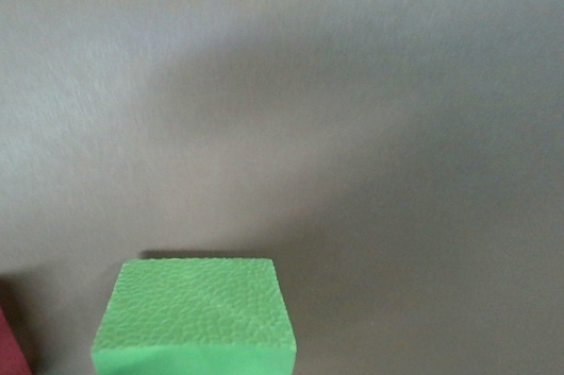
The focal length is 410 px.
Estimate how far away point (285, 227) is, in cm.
18.0
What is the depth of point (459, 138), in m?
0.169
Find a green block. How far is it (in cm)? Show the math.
Pixel: (194, 351)
Endpoints: (97, 371), (291, 371)
Size in pixels = 291 - 97 = 194 px
Physical size ≈ 5.8 cm
Distance = focal length × physical size / size in pixels = 410 × 5.8 / 194 = 12.3 cm
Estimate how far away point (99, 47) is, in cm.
15.5
